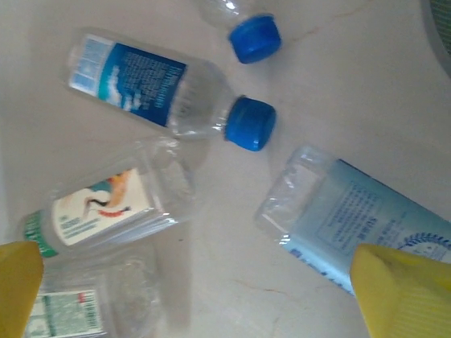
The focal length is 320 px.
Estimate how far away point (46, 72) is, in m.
0.30
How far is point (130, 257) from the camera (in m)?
0.22
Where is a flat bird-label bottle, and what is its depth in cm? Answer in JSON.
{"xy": [109, 202], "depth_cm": 19.5}
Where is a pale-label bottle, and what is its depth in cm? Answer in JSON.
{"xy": [362, 226], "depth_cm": 14.7}
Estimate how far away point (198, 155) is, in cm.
23.9
